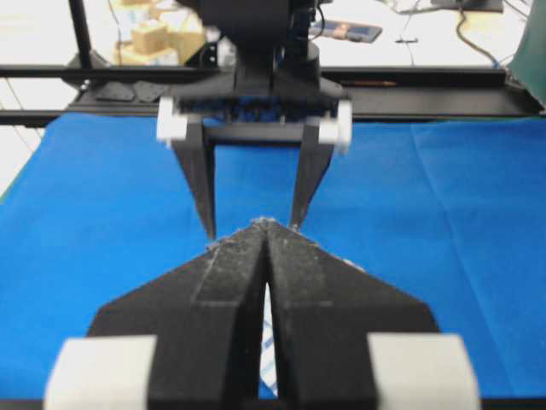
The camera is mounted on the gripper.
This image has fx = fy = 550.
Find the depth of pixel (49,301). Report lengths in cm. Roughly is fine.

53 centimeters.

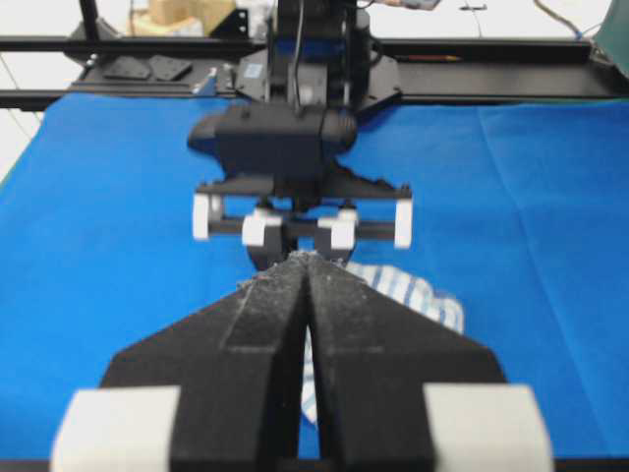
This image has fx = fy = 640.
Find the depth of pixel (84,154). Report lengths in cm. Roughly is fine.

72 centimeters.

